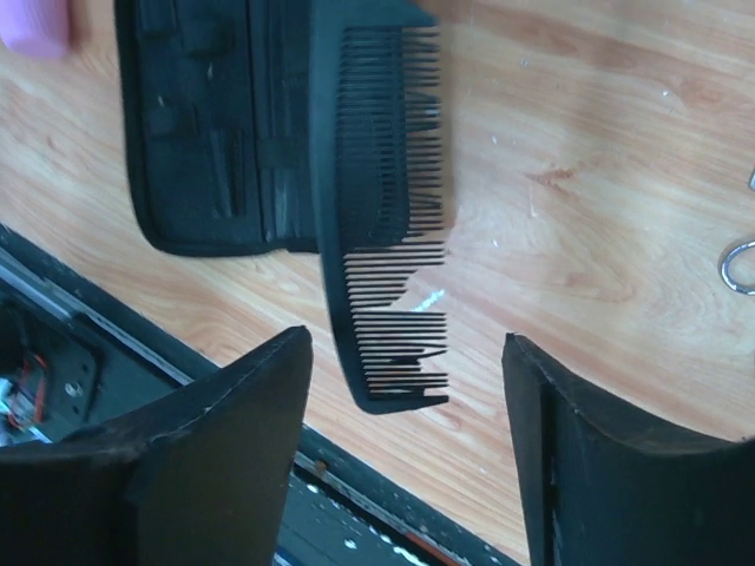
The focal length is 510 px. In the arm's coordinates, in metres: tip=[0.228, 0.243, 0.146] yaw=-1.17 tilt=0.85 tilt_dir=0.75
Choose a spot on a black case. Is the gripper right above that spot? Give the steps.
Black case: pixel (212, 56)
Spot straight below the gripper: (508, 292)
Gap right in the picture ≈ -0.184 m
Gap up in the picture ≈ 0.143 m
Picture right, in the arm's axes = (cos(yaw), sin(yaw)) = (cos(-1.17), sin(-1.17)) = (0.390, -0.921)
Picture up, in the arm's axes = (-sin(yaw), cos(yaw)) = (0.921, 0.390)
Move = gap right × picture right + gap up × picture up = -0.184 × (0.390, -0.921) + 0.143 × (0.921, 0.390) = (0.060, 0.225) m
Goal = tip + move = (0.228, 0.243) + (0.060, 0.225) = (0.288, 0.468) m
Length of the move = √(0.060² + 0.225²) = 0.233 m
Lined up (within 0.02 m)? 0.233 ≥ 0.02, so no
